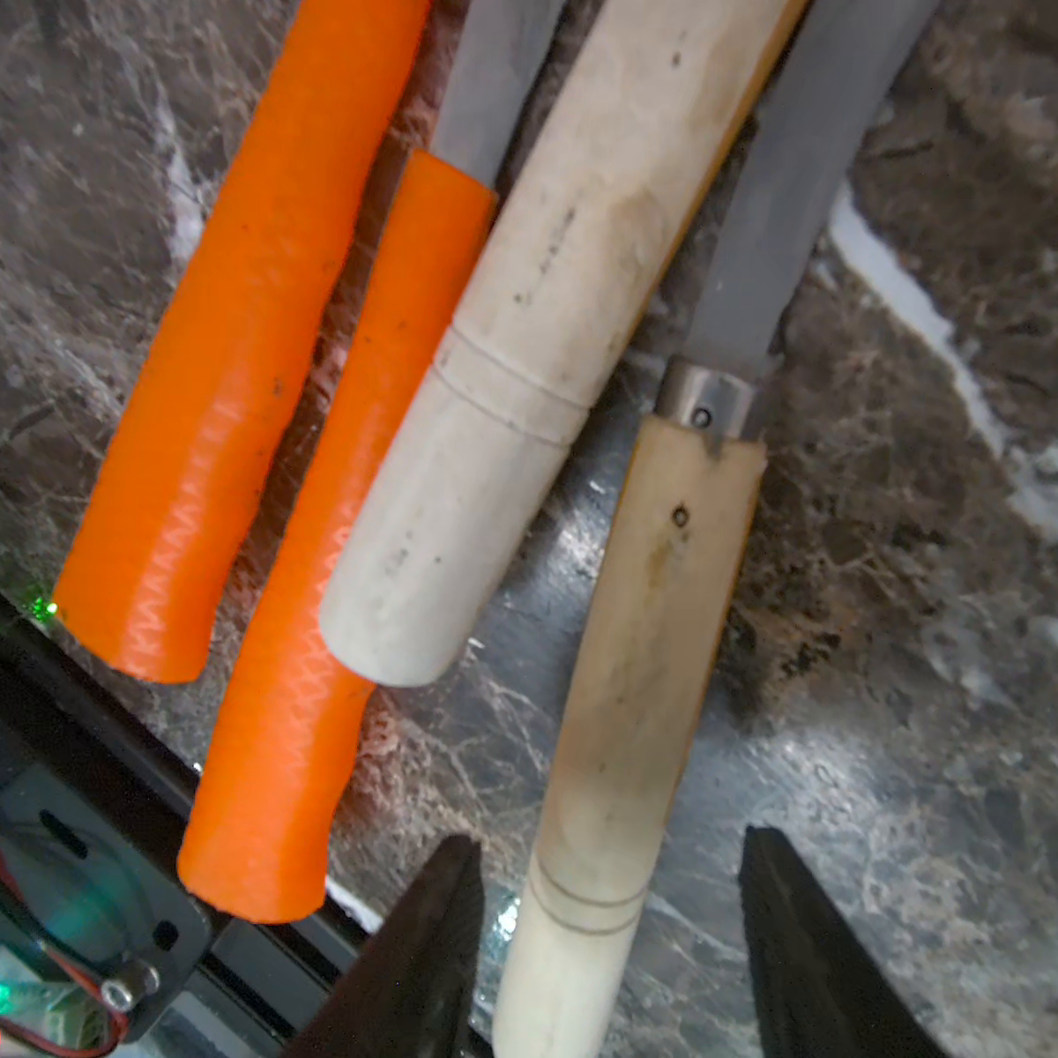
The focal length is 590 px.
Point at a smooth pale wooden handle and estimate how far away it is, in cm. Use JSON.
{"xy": [694, 479], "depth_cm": 8.6}
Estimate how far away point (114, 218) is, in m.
0.117
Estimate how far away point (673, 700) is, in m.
0.095
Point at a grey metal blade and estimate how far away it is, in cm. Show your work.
Location: (853, 46)
Opposite edges: (749, 151), (836, 190)
Apparent size = sqrt((836 - 749)^2 + (190 - 151)^2) = 95 px
True size: about 1.4 cm
Depth = focal length * true size / apparent size = 590 * 1.4 / 95 = 8.7 cm
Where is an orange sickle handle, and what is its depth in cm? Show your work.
Location: (282, 755)
Opposite edges: (241, 916), (430, 155)
Apparent size = sqrt((430 - 241)^2 + (916 - 155)^2) = 784 px
True size: about 14.2 cm
Depth = focal length * true size / apparent size = 590 * 14.2 / 784 = 10.7 cm
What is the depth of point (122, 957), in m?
0.155
